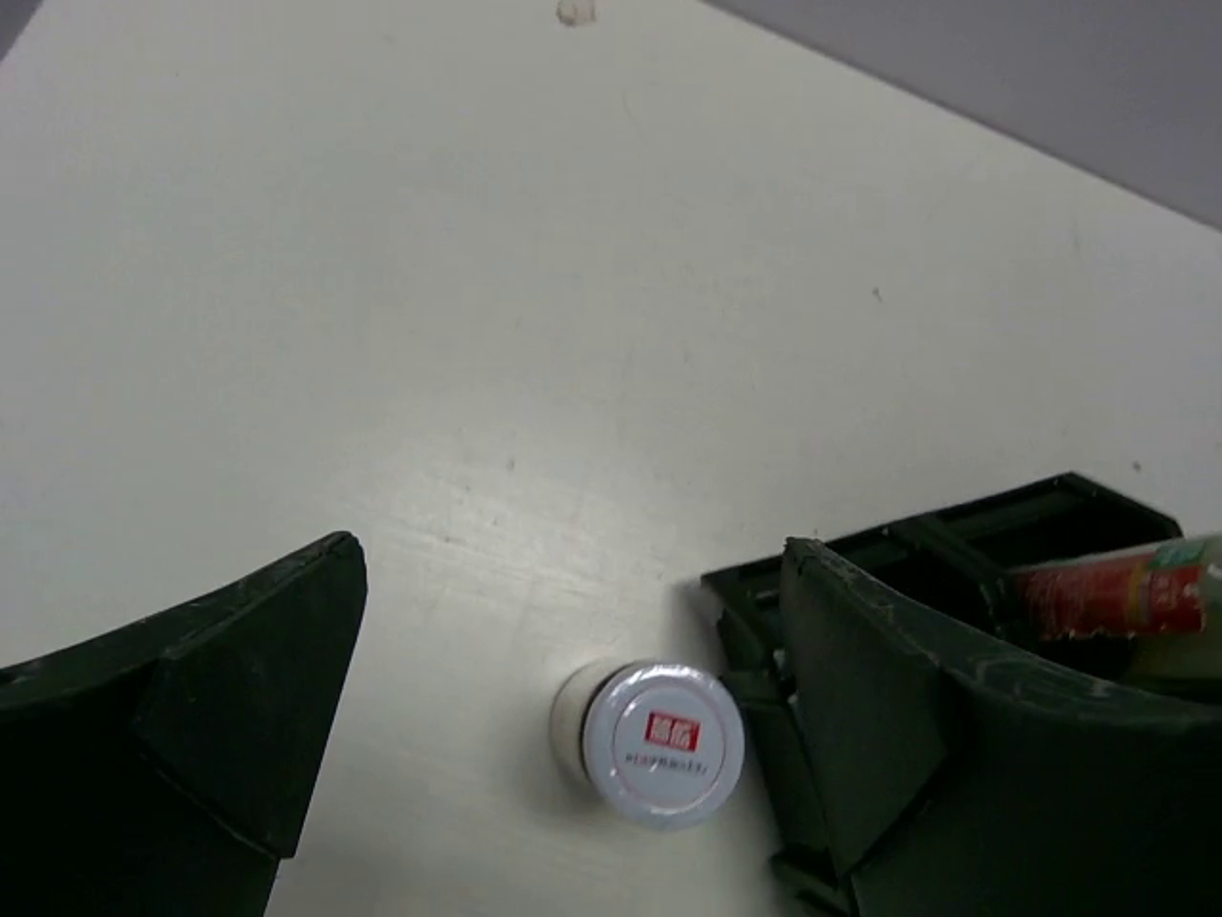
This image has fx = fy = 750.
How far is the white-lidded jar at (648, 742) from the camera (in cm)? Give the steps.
Physical size ~ 5.9 cm
Endpoints: (648, 661), (648, 826)
Apparent size = 826 - 661 = 165 px
Depth = focal length * physical size / apparent size = 750 * 5.9 / 165 = 26.8 cm
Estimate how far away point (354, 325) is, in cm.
39.6
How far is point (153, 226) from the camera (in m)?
0.39
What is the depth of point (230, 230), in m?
0.40
